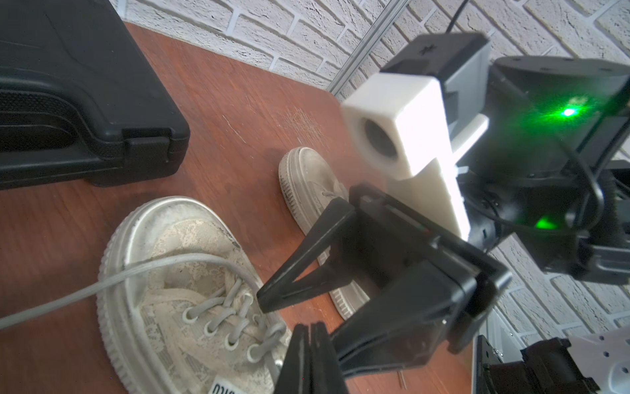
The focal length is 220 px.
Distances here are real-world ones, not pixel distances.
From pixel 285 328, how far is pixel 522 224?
0.193 metres

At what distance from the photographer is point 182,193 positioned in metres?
0.227

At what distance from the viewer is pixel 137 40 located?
311mm

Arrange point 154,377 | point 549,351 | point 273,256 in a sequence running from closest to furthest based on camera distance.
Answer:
point 154,377
point 273,256
point 549,351

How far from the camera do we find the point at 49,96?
5.60 inches

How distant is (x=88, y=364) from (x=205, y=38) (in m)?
0.497

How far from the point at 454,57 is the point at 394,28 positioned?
74.1 centimetres

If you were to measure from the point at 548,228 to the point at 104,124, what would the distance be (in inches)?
12.85

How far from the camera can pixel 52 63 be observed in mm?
150

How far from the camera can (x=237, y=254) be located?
178mm

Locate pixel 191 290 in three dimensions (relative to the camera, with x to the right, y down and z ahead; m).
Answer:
(-0.081, 0.058, 0.143)

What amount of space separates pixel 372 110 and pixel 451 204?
0.063 m

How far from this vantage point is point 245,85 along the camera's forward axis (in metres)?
0.425

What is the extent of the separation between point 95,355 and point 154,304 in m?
0.053

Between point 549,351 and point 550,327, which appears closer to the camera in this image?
point 549,351

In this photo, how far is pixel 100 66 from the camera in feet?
0.568

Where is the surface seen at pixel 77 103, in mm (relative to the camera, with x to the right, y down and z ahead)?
(-159, -59, 148)

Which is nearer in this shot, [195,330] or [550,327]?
[195,330]

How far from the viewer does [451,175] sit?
10.2cm

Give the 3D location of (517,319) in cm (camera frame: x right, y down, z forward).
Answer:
(54.3, 30.8, 59.9)

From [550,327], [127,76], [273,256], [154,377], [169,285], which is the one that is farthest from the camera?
[550,327]

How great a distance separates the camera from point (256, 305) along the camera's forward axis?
0.155 m

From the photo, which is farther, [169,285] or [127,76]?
[127,76]
